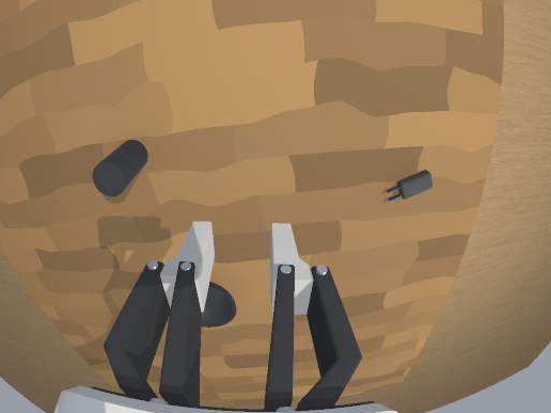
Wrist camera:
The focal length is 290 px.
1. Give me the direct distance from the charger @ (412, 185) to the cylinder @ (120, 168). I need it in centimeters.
31.9 cm
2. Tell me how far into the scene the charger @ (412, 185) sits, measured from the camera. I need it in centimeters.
32.2 cm
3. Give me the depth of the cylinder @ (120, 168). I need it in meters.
0.238 m
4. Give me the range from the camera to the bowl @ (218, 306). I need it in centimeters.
42.1 cm
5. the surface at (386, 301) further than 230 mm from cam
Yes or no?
yes
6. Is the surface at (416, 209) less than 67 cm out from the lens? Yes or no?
yes
